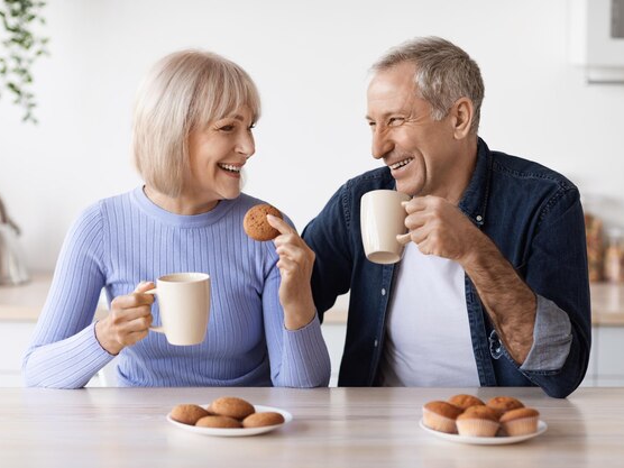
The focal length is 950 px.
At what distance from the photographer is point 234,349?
76.3 inches

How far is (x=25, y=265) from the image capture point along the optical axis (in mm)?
3243

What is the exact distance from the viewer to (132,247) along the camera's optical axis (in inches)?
76.8

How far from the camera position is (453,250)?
1.66 m

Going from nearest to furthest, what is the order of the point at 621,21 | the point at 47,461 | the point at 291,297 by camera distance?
1. the point at 47,461
2. the point at 291,297
3. the point at 621,21

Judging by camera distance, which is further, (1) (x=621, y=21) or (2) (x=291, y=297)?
(1) (x=621, y=21)

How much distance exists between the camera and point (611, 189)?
3370mm

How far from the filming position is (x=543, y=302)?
5.63ft

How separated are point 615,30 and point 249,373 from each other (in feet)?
5.98

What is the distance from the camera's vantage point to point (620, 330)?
2.79 m

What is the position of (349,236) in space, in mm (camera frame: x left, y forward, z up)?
(-84, 2126, -5)

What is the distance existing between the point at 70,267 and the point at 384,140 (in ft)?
2.25

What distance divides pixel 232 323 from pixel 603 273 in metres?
1.81

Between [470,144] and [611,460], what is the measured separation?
904mm

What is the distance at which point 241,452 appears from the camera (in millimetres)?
1360

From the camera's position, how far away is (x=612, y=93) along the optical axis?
3329 millimetres

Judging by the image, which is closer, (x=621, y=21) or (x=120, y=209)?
(x=120, y=209)

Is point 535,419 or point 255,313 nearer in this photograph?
point 535,419

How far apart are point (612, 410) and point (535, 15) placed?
2.02 metres

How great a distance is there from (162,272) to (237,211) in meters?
0.21

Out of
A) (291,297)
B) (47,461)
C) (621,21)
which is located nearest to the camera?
(47,461)

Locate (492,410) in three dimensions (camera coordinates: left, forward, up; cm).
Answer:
(-27, 141, -26)

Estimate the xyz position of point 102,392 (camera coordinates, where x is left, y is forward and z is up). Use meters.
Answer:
(0.38, 1.72, -0.28)
